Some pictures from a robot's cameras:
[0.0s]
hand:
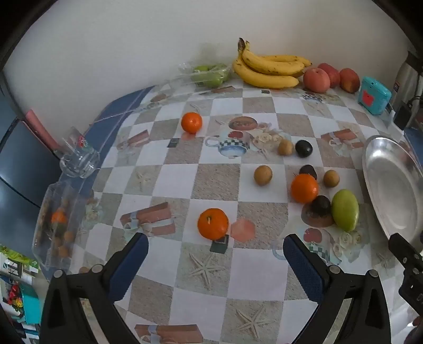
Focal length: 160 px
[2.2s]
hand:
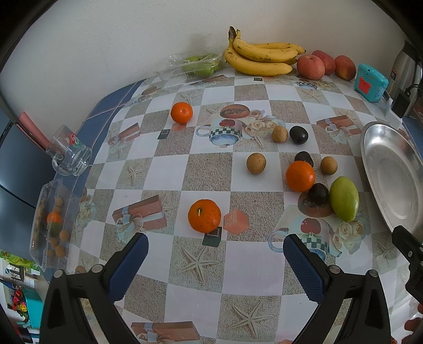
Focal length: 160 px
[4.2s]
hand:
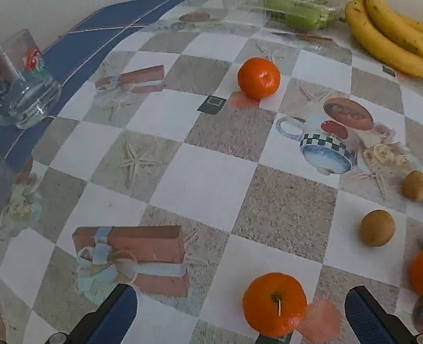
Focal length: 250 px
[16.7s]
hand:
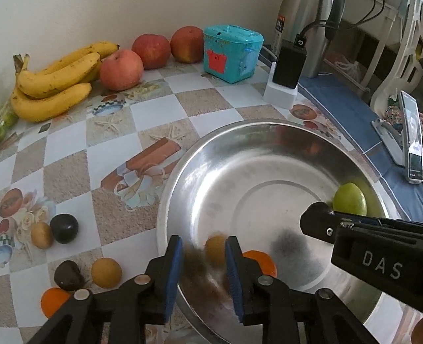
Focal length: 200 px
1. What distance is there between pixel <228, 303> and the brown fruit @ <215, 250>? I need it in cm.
4.7
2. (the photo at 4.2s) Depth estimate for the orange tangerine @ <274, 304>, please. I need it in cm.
11.4
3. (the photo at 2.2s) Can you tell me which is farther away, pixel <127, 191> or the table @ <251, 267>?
pixel <127, 191>
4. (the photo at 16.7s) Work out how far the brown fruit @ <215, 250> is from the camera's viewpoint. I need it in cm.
16.3
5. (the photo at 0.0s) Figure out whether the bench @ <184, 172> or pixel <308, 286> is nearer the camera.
pixel <308, 286>
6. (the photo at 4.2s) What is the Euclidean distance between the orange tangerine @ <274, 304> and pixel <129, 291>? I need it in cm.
7.4
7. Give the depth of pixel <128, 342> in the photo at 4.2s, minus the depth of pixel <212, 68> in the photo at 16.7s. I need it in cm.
-18.2
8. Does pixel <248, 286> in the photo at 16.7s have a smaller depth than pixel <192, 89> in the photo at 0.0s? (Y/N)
Y.
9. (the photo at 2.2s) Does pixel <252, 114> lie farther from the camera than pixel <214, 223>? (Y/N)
Y.
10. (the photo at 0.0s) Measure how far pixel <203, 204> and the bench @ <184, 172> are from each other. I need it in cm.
6.7
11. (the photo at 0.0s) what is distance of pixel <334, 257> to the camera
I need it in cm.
14.8
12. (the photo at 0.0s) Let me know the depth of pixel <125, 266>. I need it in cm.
7.1
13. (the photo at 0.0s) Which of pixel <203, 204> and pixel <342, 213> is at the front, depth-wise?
pixel <342, 213>
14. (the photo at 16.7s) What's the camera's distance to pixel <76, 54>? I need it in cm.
25.6
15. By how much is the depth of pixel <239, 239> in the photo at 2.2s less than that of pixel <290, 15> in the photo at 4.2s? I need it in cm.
12.8
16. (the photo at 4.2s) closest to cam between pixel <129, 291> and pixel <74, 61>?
pixel <129, 291>
